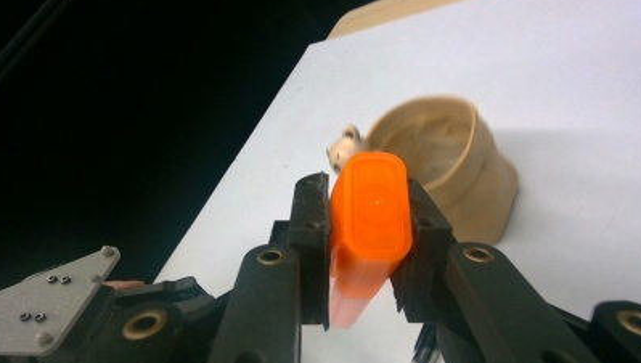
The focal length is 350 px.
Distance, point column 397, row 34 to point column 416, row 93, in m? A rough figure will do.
0.13 metres
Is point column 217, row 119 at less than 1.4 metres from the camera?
yes
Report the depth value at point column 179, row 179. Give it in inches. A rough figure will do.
41 inches
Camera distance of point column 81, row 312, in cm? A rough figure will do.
19 centimetres
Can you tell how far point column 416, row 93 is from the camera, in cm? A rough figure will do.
34 centimetres
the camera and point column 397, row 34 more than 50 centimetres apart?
no
